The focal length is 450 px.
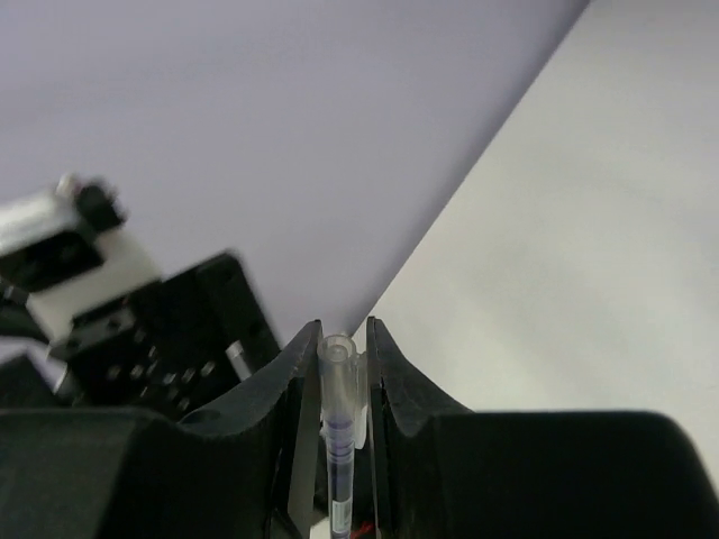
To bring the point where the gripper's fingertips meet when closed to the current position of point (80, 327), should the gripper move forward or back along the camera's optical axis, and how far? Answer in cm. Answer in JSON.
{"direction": "forward", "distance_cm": 8.1}

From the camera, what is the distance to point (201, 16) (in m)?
0.518

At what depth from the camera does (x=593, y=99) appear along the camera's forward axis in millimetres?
502

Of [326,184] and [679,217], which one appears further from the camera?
[326,184]

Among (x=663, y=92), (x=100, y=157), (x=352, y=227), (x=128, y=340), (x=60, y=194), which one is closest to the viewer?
(x=60, y=194)

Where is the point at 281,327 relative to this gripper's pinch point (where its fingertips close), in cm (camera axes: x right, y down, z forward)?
(-12.7, 7.1, 58.1)

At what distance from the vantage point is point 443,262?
60.6 centimetres

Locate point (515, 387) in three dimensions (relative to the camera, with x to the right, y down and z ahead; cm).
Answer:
(14.4, 10.9, 41.7)

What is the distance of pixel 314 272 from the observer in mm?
699

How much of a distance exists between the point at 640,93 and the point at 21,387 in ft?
1.827

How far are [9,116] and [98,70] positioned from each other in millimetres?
113

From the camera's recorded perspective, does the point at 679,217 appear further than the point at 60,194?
Yes

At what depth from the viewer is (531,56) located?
62.2cm

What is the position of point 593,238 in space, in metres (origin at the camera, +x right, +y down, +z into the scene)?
(0.219, -0.032, 0.417)

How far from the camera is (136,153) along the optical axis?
56.2 cm

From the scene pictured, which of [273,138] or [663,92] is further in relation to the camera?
[273,138]

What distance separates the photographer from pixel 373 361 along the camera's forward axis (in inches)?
4.17

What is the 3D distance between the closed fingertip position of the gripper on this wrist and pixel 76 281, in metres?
0.165

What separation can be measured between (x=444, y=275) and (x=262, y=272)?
0.905 ft

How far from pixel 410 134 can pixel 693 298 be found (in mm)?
419

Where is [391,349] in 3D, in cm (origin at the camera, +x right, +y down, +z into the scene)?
(0.8, 2.0, 11.4)

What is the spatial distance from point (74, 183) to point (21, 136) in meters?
0.413

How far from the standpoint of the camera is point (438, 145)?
651mm

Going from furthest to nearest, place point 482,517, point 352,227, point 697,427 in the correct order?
point 352,227 → point 697,427 → point 482,517

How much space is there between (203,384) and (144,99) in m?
0.435

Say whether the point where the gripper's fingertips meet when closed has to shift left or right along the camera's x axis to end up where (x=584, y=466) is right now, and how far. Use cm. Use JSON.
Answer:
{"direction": "right", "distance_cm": 2.1}

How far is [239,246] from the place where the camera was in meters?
0.652
